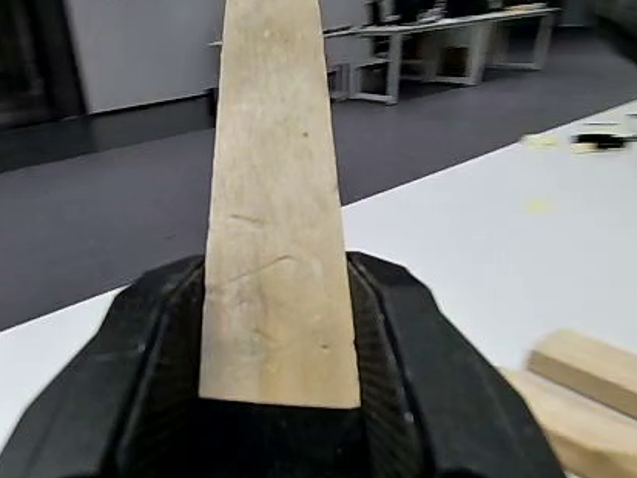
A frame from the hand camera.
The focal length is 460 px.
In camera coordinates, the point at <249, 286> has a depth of 90 millimeters.
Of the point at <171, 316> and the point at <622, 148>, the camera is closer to the point at <171, 316>.
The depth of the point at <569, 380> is 284 millimeters.
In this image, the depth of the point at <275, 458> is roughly 73 millimeters.
